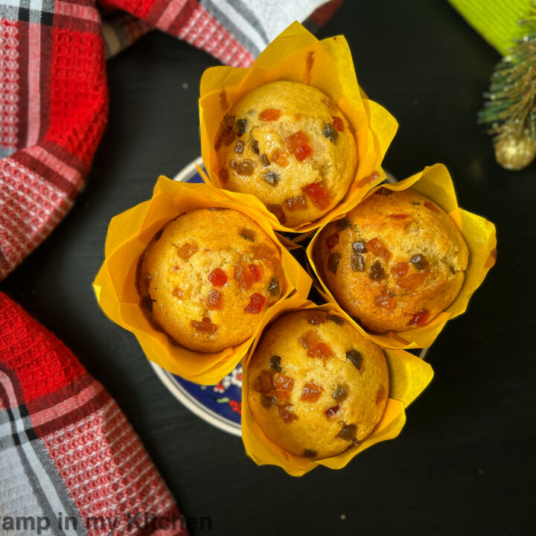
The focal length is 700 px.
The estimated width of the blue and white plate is 137mm.
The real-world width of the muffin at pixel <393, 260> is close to 69mm.
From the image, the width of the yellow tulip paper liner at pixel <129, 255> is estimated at 91mm.
